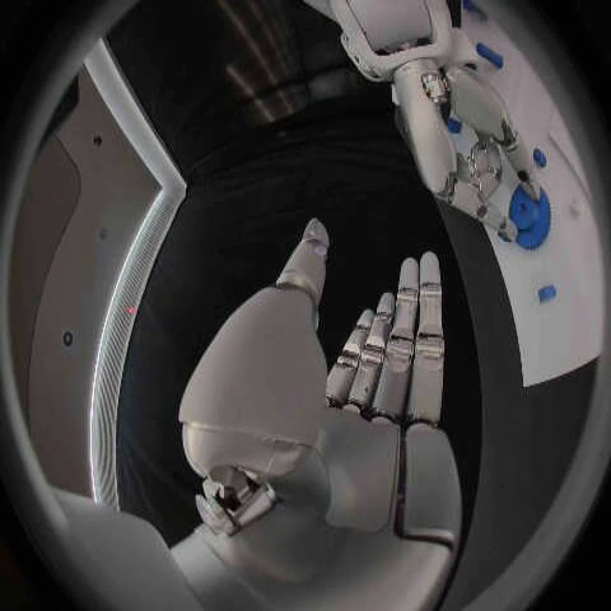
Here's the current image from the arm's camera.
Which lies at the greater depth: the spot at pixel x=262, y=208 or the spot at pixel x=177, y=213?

spot at pixel x=177, y=213

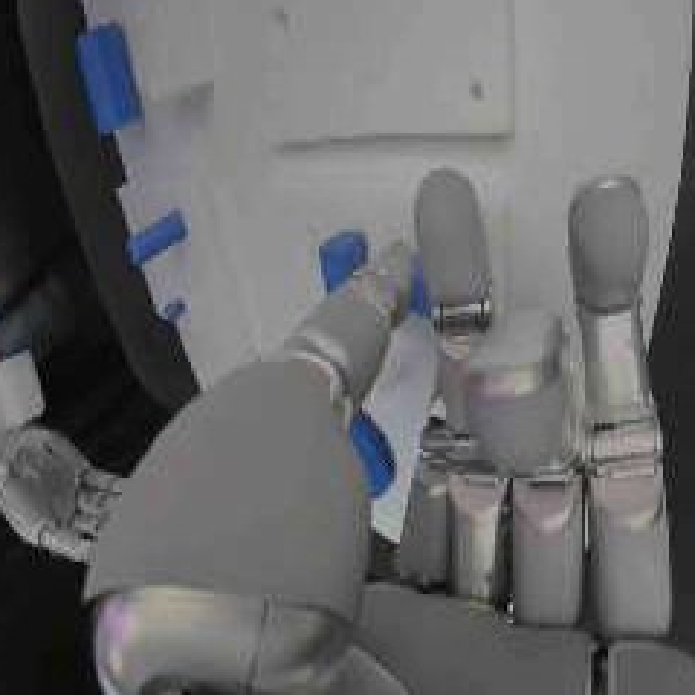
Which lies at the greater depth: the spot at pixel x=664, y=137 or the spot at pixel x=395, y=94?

spot at pixel x=395, y=94

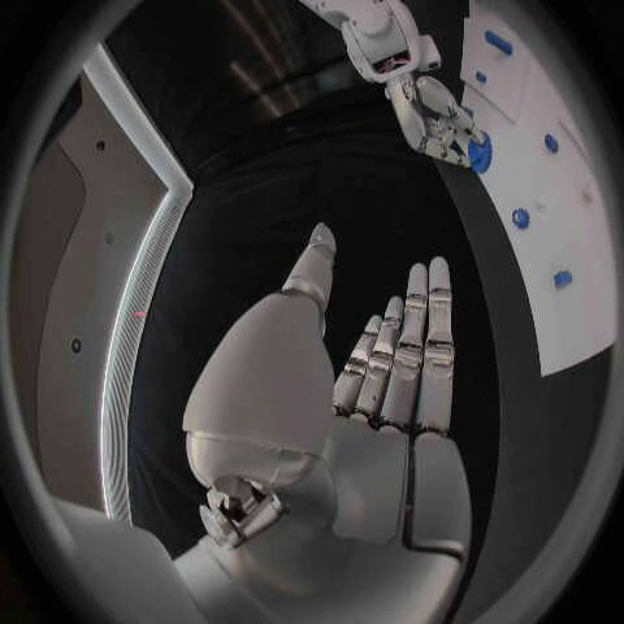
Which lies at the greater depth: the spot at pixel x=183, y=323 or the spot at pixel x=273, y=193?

spot at pixel x=273, y=193

